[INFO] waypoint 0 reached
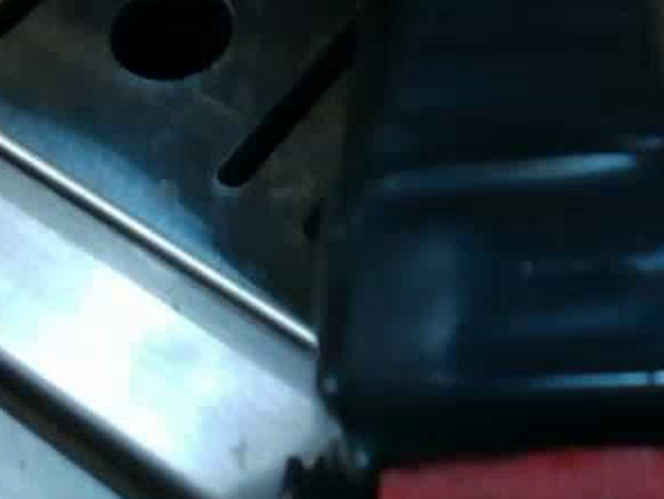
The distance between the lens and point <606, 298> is 84 mm.
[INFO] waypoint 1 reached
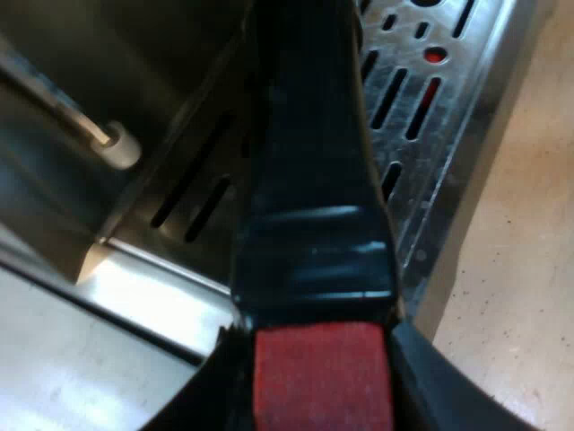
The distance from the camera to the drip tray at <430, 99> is 238 mm.
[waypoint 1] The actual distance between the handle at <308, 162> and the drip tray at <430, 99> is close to 160 mm.
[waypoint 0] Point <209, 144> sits 202 mm from the camera.
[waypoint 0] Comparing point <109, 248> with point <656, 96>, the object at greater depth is point <109, 248>.
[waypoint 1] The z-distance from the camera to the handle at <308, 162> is 96 mm.
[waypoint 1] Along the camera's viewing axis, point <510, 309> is 247 mm out.
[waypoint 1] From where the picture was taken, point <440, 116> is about 234 mm away.
